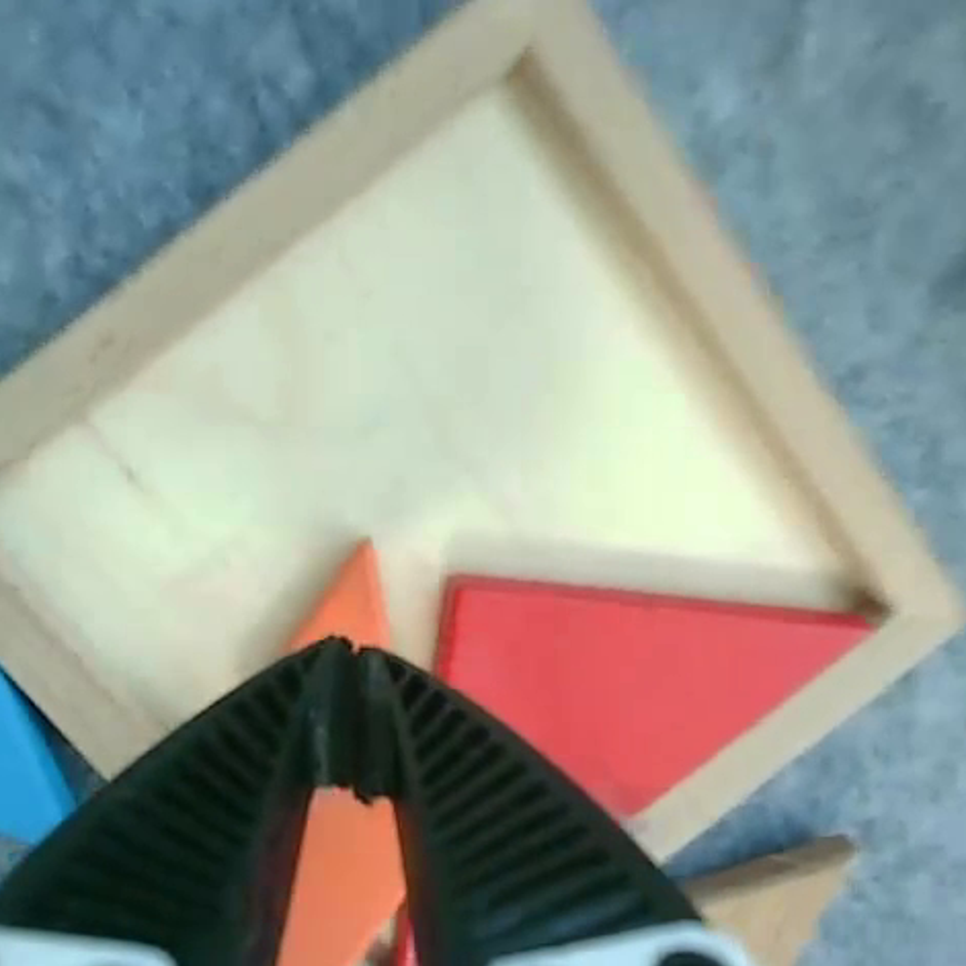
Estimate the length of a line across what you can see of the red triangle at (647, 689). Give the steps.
Physical size ≈ 3.5 cm
Edge pixels: (636, 810), (657, 596)
Apparent size = √((657 − 636)² + (810 − 596)²) = 215 px
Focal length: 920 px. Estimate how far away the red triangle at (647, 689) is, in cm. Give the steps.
Distance from the camera = focal length × physical size / apparent size = 920 × 3.5 / 215 = 15.0 cm
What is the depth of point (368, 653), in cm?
11.8
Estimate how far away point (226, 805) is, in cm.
9.2
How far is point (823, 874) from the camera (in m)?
0.153
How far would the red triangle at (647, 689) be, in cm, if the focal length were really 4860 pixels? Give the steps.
Distance from the camera = focal length × physical size / apparent size = 4860 × 3.5 / 215 = 79.1 cm
